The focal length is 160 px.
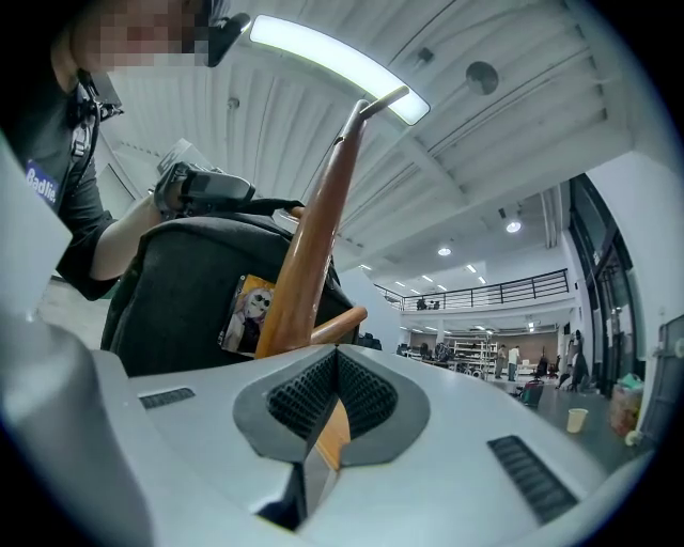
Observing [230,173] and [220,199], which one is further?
[230,173]

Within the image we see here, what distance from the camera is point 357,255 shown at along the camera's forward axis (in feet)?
9.692

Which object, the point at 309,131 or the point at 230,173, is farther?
the point at 230,173

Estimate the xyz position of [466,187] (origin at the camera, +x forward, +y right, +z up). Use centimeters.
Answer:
(132.6, 131.9, 85.5)

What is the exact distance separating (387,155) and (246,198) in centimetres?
163.8

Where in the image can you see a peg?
(336, 319)

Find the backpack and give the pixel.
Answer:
(181,287)

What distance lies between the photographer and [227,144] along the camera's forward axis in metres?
1.397

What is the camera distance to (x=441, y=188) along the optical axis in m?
1.349

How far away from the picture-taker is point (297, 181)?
1.855 metres

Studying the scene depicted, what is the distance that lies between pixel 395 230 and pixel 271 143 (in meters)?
1.895

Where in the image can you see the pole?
[311, 235]

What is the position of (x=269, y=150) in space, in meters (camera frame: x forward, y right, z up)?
(1.462, -0.772, 1.316)

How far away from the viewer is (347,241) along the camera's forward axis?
2.865 metres

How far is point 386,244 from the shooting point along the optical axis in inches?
92.41

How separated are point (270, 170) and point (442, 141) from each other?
1879 mm

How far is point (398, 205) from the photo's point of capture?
1.898 m

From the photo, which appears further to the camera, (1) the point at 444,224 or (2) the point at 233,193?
(1) the point at 444,224

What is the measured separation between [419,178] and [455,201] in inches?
17.76

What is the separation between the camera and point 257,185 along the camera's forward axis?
2.009 metres
